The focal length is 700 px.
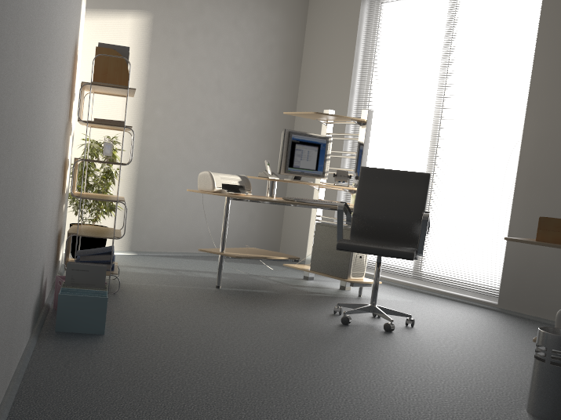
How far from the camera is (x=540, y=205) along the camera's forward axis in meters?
5.71

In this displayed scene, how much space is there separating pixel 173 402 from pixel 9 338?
0.65 m

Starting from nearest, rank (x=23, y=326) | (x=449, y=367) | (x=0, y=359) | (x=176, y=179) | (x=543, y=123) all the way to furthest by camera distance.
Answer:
(x=0, y=359) < (x=23, y=326) < (x=449, y=367) < (x=543, y=123) < (x=176, y=179)

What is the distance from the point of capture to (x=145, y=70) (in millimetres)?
6658

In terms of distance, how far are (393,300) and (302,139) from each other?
1.54 m

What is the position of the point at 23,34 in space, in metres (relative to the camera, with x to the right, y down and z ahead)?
(-0.76, -0.52, 2.02)

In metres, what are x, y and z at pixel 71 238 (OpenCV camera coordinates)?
(-1.52, 0.21, 4.97)

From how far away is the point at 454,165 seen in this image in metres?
6.42

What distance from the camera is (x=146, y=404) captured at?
253 centimetres

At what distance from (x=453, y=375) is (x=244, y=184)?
2580 millimetres

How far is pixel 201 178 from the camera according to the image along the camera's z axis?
543cm

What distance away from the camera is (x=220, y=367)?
3.15m

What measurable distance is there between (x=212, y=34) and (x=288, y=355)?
14.6ft

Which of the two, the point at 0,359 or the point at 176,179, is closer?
the point at 0,359

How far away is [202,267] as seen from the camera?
6.41 m

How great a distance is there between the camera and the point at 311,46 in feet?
25.7

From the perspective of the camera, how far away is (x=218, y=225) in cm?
742

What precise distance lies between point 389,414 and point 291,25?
575cm

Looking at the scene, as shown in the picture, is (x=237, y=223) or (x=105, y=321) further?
(x=237, y=223)

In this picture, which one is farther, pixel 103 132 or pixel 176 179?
pixel 176 179

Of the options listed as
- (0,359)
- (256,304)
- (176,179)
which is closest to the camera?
(0,359)

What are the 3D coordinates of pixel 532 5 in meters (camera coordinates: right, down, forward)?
(2.08, -1.69, 5.99)

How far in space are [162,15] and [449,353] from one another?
4348 mm
